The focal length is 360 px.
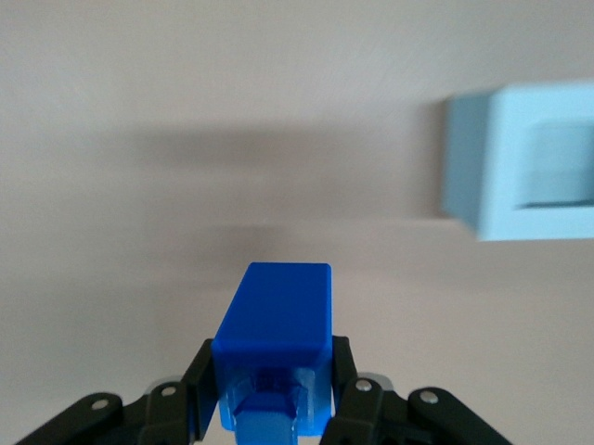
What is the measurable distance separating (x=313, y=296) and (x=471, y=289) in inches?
8.14

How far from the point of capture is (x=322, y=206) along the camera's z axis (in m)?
0.301

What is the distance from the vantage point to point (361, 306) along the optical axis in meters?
0.326

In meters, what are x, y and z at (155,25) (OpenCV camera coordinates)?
(-0.109, -0.149, 0.266)

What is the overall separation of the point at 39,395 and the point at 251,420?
1.243ft

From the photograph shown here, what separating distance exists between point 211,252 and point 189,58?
0.522ft

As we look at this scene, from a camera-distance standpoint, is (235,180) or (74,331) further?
(74,331)

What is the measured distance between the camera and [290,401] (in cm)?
12.7

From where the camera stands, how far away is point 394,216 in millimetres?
300

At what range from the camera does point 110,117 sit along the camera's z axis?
0.942 ft

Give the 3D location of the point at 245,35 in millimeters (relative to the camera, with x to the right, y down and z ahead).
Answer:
(-42, -140, 265)

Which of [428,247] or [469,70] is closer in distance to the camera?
[469,70]

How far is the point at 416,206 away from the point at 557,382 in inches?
9.01

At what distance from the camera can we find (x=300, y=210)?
0.303 meters

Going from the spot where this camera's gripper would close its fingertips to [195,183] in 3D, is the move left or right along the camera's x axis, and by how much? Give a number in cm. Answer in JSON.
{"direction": "left", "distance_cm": 7.9}

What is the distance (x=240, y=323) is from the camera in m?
0.149

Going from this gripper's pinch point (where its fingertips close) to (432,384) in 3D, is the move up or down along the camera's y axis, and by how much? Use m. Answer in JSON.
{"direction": "down", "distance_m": 0.104}

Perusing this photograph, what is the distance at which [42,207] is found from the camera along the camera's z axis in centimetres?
31.2

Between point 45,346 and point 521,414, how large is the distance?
48.1cm

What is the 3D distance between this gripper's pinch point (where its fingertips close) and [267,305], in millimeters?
18

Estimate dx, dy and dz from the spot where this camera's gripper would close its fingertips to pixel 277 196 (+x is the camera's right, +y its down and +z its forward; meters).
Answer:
(-0.010, -0.076, 0.145)

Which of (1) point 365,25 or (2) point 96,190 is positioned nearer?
(1) point 365,25

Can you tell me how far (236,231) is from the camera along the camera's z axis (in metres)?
0.311

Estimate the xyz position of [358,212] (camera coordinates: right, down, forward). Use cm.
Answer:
(4.8, -0.9, 30.1)

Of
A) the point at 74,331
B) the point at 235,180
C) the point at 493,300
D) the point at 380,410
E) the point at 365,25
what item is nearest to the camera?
the point at 380,410

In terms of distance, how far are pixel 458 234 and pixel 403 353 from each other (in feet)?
0.413

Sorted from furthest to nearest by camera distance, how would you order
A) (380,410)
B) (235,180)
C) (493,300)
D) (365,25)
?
(493,300)
(235,180)
(365,25)
(380,410)
